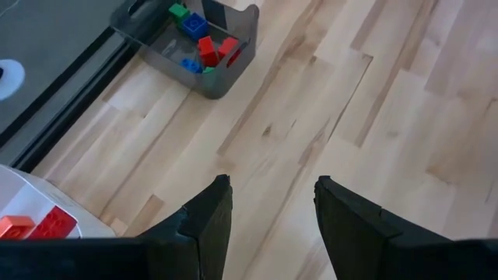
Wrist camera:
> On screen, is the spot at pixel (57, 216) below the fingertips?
yep
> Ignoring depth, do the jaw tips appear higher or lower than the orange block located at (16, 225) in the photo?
higher
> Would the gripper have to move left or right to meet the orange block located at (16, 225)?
left
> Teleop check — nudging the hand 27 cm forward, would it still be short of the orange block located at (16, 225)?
nope
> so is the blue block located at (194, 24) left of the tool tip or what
yep
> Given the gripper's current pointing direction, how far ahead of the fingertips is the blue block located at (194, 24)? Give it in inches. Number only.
14.7
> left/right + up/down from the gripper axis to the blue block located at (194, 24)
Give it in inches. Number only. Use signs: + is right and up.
-4.2, 3.9
